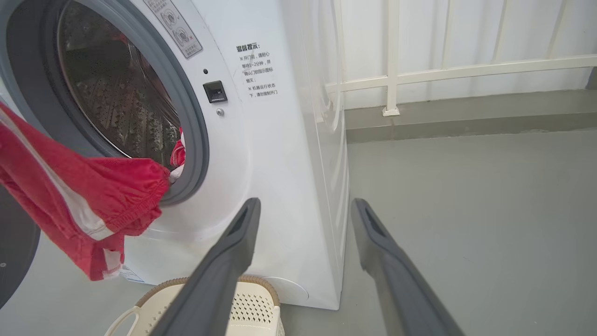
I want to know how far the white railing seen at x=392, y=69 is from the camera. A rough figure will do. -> approx. 87 centimeters
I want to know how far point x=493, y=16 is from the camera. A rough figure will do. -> approx. 74 centimeters
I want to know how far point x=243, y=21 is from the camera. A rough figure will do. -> approx. 18 centimeters
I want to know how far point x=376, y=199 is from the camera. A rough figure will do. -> approx. 68 centimeters
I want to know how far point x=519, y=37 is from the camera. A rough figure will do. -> approx. 75 centimeters
